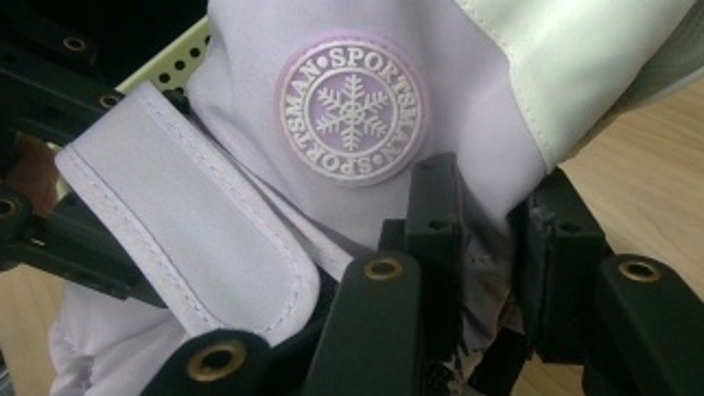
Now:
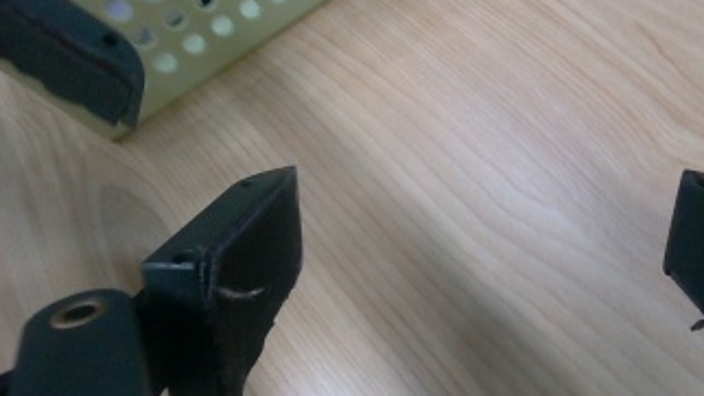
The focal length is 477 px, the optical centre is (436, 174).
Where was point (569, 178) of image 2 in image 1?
hidden
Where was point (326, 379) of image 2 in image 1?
out of view
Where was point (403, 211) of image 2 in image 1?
hidden
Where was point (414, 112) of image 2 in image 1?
hidden
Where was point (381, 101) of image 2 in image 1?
hidden
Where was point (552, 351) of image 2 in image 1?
out of view
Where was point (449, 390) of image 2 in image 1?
out of view
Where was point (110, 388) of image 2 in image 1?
on the gripper
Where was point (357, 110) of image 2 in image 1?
hidden
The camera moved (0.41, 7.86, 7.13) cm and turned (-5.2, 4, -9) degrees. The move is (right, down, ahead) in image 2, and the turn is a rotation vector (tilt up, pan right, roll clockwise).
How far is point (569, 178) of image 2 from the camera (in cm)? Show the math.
In image 1: hidden, so can't triangulate
Estimated depth ≈ 18.3 cm
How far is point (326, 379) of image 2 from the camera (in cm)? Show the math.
In image 1: out of view, so can't triangulate
Estimated depth ≈ 15.8 cm
